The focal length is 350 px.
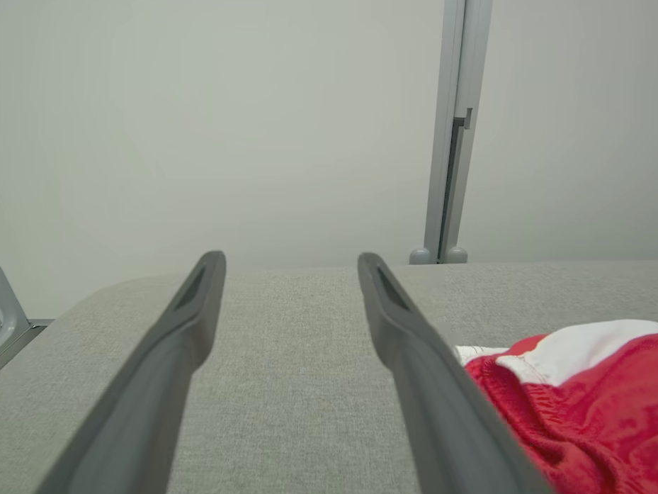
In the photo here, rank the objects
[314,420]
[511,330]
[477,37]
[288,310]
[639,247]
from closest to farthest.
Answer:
[314,420] < [511,330] < [288,310] < [477,37] < [639,247]

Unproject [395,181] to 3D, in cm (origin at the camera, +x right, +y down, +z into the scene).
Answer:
(12.0, -12.2, 64.6)

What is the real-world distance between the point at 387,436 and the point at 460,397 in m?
0.182

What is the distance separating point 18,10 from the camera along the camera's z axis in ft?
1.697

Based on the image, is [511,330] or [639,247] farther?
[639,247]

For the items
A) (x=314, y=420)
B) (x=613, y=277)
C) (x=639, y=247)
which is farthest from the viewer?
(x=639, y=247)

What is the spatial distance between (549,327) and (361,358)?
16.1cm

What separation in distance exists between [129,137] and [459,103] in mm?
597

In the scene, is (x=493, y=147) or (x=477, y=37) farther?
(x=493, y=147)

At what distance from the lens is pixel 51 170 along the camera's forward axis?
0.654 m

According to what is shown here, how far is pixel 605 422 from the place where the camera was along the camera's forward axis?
0.187 metres

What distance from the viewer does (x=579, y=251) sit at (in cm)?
70.1

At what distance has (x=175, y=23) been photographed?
0.530m

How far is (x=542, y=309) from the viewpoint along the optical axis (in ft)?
1.072

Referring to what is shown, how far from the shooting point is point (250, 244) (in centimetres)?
71.9

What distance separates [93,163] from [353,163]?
0.513 m

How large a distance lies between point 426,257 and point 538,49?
392mm

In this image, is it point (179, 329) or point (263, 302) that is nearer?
point (179, 329)

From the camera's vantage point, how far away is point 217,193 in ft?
2.188

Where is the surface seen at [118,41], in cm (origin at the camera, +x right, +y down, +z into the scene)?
(-35.6, -34.9, 54.2)

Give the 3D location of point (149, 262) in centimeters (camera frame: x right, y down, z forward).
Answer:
(-40.4, 3.5, 75.0)

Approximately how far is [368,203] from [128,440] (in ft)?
2.078

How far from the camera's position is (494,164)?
2.072 ft
